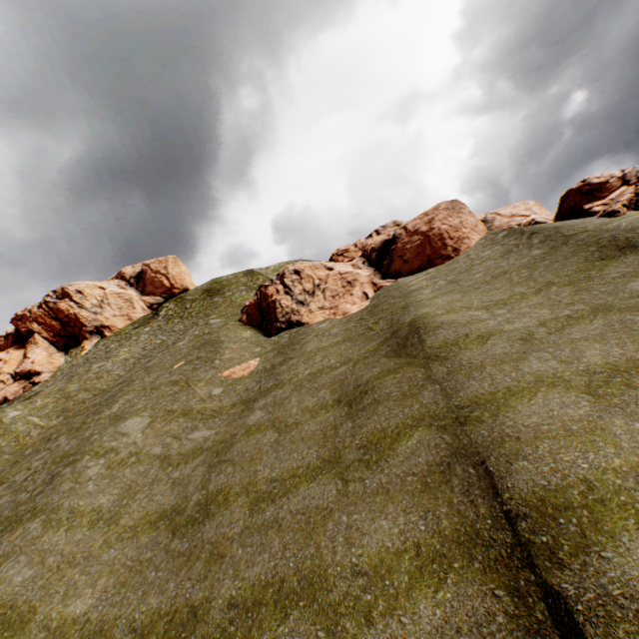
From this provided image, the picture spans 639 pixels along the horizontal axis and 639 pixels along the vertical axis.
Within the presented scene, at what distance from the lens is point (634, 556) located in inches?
160

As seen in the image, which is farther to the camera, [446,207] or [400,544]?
[446,207]

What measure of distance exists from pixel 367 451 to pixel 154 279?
57.2 m

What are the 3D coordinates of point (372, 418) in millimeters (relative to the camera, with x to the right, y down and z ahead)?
(1648, 3066, 9859)

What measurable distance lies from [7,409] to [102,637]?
89.7 feet

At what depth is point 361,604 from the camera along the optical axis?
5477mm

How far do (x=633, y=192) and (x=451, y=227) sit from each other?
33.6ft

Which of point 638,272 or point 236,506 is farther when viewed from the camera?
point 638,272

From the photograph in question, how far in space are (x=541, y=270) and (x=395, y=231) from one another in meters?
17.4

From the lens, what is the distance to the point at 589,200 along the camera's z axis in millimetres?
22734

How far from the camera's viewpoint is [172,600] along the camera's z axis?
782 cm

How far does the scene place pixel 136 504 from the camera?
12.3 m

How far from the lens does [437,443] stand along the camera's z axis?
7.59 meters

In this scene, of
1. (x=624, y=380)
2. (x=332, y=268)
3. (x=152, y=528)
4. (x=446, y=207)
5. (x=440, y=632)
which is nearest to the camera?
(x=440, y=632)

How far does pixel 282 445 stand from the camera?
1146cm

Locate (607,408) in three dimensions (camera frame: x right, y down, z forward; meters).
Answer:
(5.68, 1.76, 6.30)

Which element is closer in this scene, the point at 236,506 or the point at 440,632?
the point at 440,632

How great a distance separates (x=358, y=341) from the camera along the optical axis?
17.2 m

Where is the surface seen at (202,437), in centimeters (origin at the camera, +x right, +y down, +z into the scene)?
(-568, 573, 1546)

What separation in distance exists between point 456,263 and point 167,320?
38.6 meters

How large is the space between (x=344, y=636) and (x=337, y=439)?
5.10 metres

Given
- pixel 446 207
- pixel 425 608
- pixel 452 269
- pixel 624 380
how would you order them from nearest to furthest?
pixel 425 608
pixel 624 380
pixel 452 269
pixel 446 207

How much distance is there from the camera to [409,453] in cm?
783
